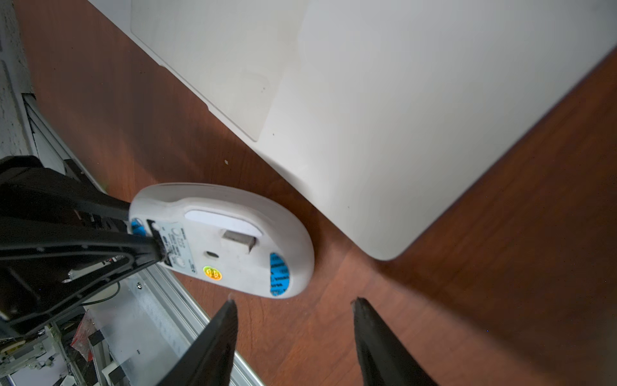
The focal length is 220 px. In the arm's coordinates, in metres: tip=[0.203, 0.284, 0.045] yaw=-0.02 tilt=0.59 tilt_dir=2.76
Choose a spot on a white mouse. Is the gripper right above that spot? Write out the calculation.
White mouse: at (236, 242)
Going straight down, the gripper lands at: (333, 269)
Offset right in the image ≈ -0.035 m
Offset up in the image ≈ 0.023 m
Image right, in the arm's axes = (cos(yaw), sin(yaw)) = (cos(-0.02), sin(-0.02)) = (1.000, -0.020)
Image up, in the arm's axes = (-sin(yaw), cos(yaw)) = (0.020, 1.000)
Move = offset right * image right + offset up * image up = -0.035 * (1.000, -0.020) + 0.023 * (0.020, 1.000) = (-0.035, 0.024) m
New position = tip + move = (0.203, 0.284) + (-0.035, 0.024) = (0.168, 0.308) m
Length of the move = sqrt((-0.035)^2 + 0.024^2) = 0.042 m
Lined up (within 0.02 m)? 0.042 >= 0.02, so no
